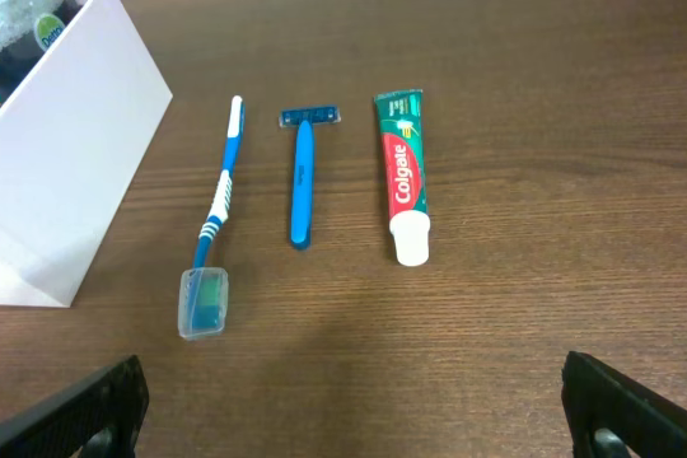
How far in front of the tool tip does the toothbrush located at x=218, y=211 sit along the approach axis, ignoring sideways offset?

That'd be 6.2 inches.

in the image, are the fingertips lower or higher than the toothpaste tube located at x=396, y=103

The fingertips are lower in the image.

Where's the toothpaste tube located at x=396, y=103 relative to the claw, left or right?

That's right.

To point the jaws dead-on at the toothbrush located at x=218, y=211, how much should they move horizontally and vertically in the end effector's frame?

The alignment correction needed for the toothbrush located at x=218, y=211 in the gripper's frame is 3.0 inches left and 0.9 inches down.

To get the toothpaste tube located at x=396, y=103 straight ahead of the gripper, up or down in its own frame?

To aim directly at the toothpaste tube located at x=396, y=103, the end effector must shift, in its own frame, up.

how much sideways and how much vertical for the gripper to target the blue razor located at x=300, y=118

The offset is 1.3 inches left and 0.7 inches up.

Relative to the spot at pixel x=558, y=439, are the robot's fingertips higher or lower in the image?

In the image, the robot's fingertips appear higher than the spot at pixel x=558, y=439.

